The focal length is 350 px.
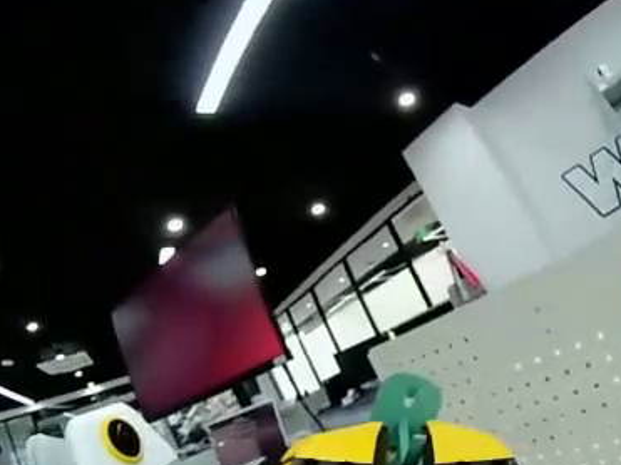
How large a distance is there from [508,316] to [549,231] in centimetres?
253.8

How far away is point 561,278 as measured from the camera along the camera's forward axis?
27.0cm

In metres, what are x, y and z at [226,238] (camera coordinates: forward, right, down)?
(0.759, -0.184, 0.010)

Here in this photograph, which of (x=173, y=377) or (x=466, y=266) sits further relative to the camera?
(x=466, y=266)

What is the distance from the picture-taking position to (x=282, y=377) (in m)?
6.80

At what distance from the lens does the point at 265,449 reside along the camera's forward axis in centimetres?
75.1

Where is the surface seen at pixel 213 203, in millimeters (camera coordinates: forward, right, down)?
(3746, -1064, -321)

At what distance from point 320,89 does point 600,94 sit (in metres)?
2.11

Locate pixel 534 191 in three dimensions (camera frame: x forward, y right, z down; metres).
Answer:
(2.348, 1.717, -0.355)

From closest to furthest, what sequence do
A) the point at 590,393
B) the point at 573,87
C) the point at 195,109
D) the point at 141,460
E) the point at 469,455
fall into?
the point at 469,455 → the point at 141,460 → the point at 590,393 → the point at 195,109 → the point at 573,87

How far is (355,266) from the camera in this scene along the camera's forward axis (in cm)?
494.5

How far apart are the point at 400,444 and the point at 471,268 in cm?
283.7

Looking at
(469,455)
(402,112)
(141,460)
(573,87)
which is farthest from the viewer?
(402,112)

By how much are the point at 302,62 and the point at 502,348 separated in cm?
260.7

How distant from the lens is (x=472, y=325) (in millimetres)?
362

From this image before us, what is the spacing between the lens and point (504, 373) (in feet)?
1.08

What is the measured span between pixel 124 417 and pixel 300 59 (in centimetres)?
268.3

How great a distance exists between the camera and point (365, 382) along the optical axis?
273.9 centimetres

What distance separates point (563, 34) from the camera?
194.3 centimetres

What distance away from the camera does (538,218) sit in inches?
91.69

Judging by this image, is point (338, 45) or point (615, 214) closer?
point (615, 214)

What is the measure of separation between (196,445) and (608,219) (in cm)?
530.1

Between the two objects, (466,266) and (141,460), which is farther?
(466,266)
